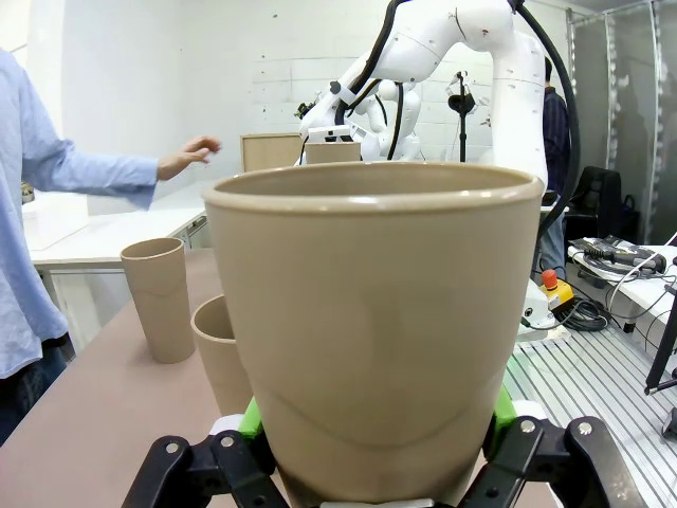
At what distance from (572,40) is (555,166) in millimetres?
2153

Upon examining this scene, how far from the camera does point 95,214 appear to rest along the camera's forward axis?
183.5cm

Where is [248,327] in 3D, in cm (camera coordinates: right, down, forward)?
(-2.1, 1.5, 8.5)

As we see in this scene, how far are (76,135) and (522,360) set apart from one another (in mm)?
2109

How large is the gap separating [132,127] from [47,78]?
0.859 m

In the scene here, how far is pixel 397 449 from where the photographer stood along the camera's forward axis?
0.087 m

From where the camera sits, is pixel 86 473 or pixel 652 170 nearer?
pixel 86 473

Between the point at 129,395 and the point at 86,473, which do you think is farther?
the point at 129,395

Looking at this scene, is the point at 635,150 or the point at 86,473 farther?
the point at 635,150

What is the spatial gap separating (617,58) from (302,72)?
287.3 cm

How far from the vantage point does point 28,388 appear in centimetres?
48.0

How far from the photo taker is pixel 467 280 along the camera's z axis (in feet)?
0.229

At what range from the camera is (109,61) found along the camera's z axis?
5.810 feet

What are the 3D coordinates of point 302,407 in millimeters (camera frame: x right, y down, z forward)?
(-9, 35, 86)

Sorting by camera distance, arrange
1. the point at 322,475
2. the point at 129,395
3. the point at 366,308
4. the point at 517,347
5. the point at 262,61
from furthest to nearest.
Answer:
1. the point at 262,61
2. the point at 517,347
3. the point at 129,395
4. the point at 322,475
5. the point at 366,308

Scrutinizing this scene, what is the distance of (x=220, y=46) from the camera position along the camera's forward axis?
2.957 meters

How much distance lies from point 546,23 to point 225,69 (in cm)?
312.0

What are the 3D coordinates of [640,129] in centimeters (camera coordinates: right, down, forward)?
(248.1, -107.9, 231.9)

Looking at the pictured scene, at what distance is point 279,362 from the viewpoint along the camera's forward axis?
0.083 meters

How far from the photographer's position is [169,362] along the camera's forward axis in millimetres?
489

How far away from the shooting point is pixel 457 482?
0.105m

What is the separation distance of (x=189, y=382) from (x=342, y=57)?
3368mm

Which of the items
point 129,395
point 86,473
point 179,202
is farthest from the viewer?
point 179,202
